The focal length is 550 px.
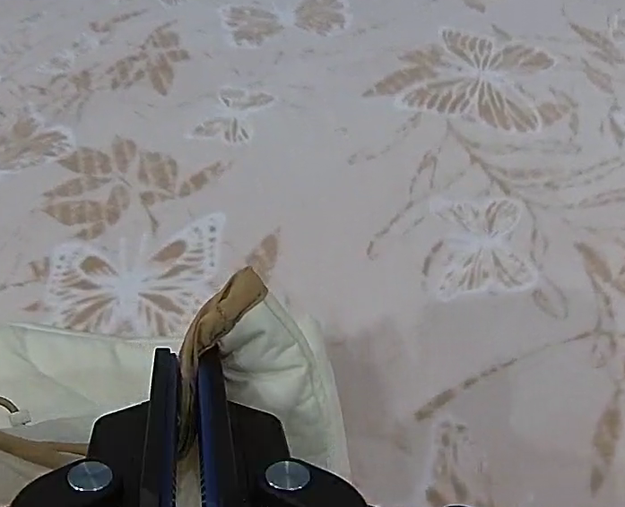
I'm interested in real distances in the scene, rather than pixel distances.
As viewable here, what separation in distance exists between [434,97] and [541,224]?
0.133 metres

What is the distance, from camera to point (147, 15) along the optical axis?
1.785 ft

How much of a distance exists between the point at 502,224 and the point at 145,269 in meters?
0.202

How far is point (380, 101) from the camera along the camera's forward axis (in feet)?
1.247

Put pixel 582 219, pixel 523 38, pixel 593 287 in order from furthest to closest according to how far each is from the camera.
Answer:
pixel 523 38 → pixel 582 219 → pixel 593 287

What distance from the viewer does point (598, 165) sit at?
312mm

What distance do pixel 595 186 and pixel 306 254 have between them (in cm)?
17.9

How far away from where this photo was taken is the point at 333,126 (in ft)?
1.210

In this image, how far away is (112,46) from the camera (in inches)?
20.10

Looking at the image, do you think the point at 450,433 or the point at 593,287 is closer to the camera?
the point at 450,433

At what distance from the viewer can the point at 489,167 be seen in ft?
1.061

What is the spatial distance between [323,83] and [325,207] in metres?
0.131

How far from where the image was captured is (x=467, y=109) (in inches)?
14.25

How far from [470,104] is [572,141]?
7.7cm

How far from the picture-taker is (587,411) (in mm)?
217

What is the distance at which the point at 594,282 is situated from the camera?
0.259 m

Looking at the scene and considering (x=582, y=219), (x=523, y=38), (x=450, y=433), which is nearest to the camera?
(x=450, y=433)

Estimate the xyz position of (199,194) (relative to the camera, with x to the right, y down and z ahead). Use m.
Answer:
(-0.070, -0.037, 0.341)

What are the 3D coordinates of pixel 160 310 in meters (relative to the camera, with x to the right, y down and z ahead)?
(-0.080, 0.031, 0.286)

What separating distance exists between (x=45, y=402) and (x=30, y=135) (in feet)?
0.939

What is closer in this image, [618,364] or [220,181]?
[618,364]

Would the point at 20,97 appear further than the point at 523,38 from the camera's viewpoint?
Yes

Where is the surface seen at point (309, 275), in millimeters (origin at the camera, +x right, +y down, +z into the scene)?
(-1, 11, 289)
